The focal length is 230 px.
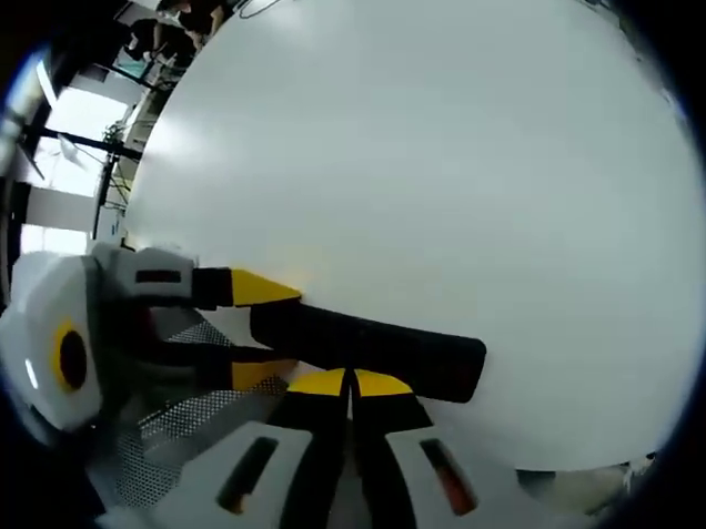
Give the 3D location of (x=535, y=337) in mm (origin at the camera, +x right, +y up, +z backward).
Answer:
(106, -42, -100)

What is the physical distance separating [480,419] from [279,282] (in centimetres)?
17.2

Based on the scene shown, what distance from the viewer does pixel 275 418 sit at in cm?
6.5

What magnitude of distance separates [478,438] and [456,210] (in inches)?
5.86

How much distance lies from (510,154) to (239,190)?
223 mm

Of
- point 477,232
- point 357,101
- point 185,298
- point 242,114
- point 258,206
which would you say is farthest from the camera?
point 242,114

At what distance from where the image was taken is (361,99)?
15.2 cm

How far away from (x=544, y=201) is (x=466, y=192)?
52 millimetres

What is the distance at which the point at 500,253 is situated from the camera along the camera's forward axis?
0.371 ft

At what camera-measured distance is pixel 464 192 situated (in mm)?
122

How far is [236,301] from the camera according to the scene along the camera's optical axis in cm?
11.4

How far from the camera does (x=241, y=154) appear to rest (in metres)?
0.20

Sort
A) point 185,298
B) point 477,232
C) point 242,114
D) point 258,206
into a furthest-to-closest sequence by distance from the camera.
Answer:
point 242,114
point 258,206
point 477,232
point 185,298

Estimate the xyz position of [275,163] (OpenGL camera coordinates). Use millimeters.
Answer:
(-66, 87, -180)

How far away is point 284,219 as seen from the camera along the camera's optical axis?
171 mm

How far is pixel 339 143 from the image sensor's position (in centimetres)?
15.7

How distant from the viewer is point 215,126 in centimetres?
23.4

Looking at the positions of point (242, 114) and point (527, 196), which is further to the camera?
point (242, 114)

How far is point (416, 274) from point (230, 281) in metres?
0.10

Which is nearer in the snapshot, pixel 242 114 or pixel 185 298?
pixel 185 298

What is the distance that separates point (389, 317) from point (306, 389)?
6.8 centimetres

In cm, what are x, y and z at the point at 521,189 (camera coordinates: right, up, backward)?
(10.0, 4.5, -10.8)

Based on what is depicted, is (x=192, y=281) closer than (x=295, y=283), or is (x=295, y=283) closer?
(x=192, y=281)
